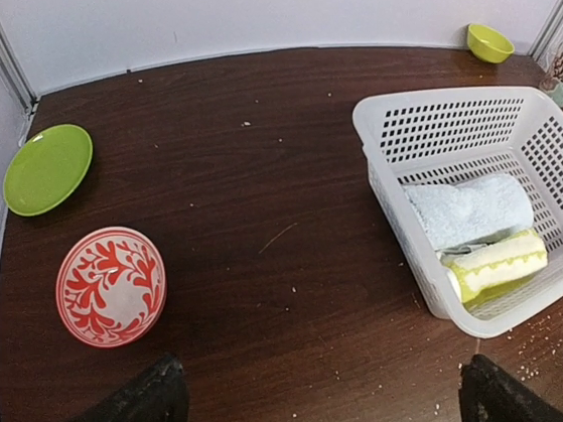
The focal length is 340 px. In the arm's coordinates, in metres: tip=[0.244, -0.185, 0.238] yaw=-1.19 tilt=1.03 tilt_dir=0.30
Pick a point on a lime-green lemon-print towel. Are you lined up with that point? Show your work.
Lime-green lemon-print towel: pixel (517, 257)
Going straight down, the gripper lands at: (290, 396)
Error right in the image ~ 0.214 m
Error up in the image ~ 0.116 m
Image right, in the arm's axes = (cos(yaw), sin(yaw)) = (cos(-1.19), sin(-1.19)) = (0.372, -0.928)
Image up, in the arm's axes = (-sin(yaw), cos(yaw)) = (0.928, 0.372)
Move = error right * image right + error up * image up = 0.214 * (0.372, -0.928) + 0.116 * (0.928, 0.372) = (0.187, -0.155) m
Target = tip + move = (0.244, -0.185) + (0.187, -0.155) = (0.431, -0.340) m
Length of the move = sqrt(0.187**2 + (-0.155)**2) = 0.243 m
Lined up (within 0.02 m)? 0.243 >= 0.02, so no
